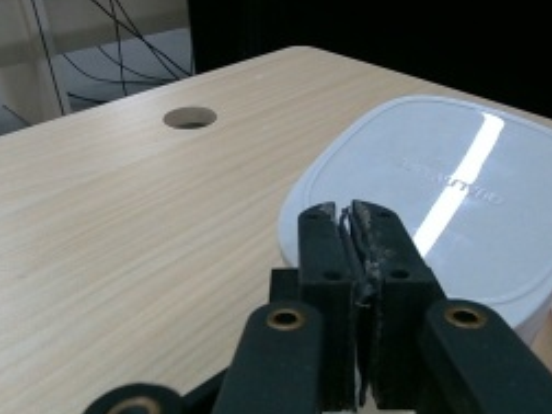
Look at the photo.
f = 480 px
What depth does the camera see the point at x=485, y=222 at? 0.119 m.
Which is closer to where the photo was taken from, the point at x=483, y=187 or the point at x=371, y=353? The point at x=371, y=353.
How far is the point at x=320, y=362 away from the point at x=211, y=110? 0.423 m.
